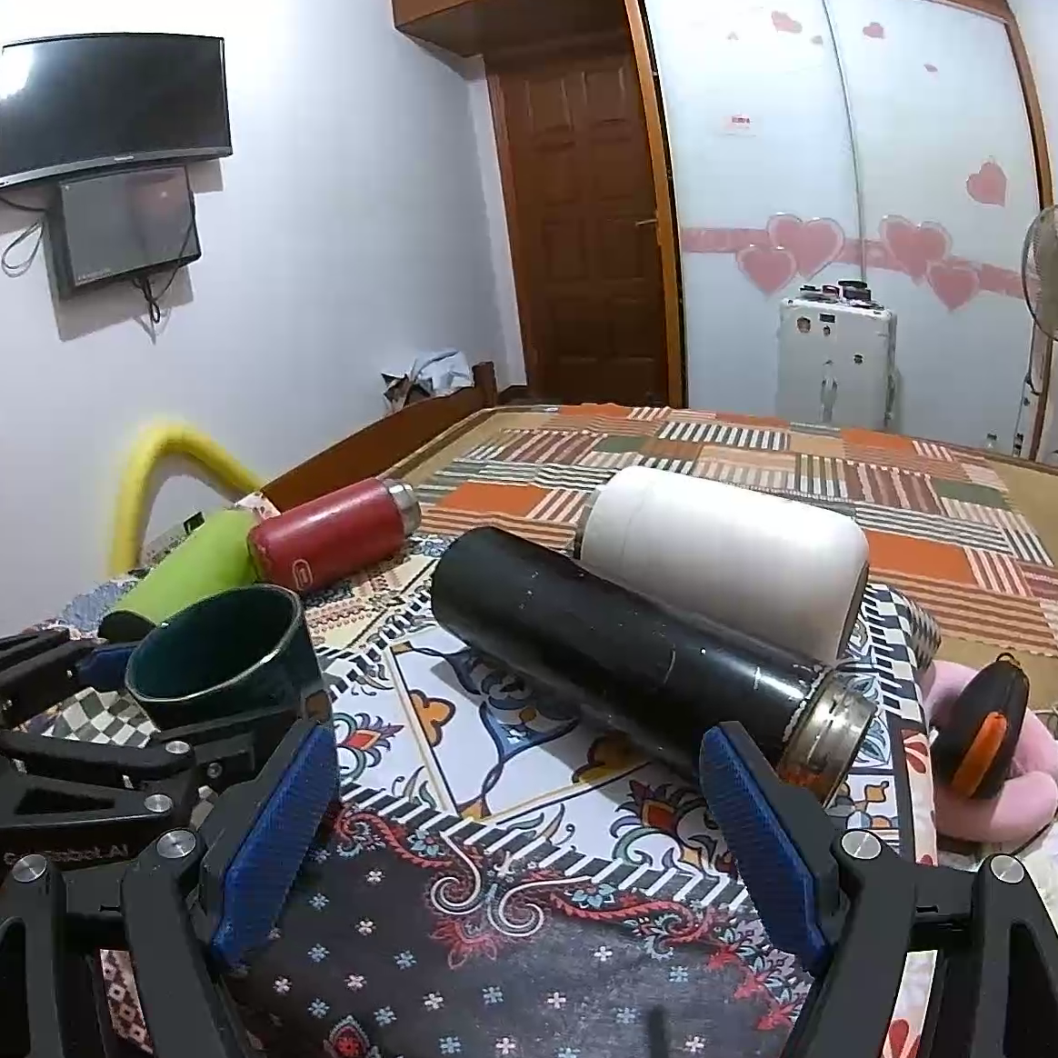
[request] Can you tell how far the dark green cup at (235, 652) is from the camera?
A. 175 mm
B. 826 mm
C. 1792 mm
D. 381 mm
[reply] A
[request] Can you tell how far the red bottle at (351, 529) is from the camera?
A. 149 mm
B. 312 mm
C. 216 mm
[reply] B
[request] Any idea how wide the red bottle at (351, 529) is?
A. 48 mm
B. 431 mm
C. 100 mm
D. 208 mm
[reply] A
